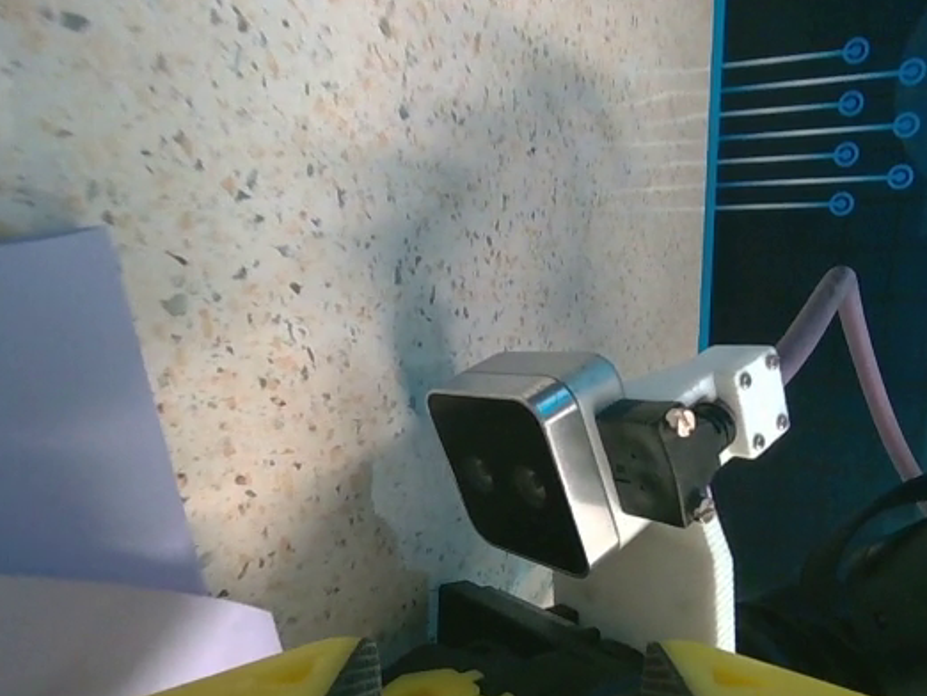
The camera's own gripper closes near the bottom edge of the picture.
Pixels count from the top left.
Which direction, left or right, aligns the end effector with the paper at pixel x=41, y=439?

Left.

What depth does the camera see the paper at pixel x=41, y=439 at, in millimeters?

91 millimetres.

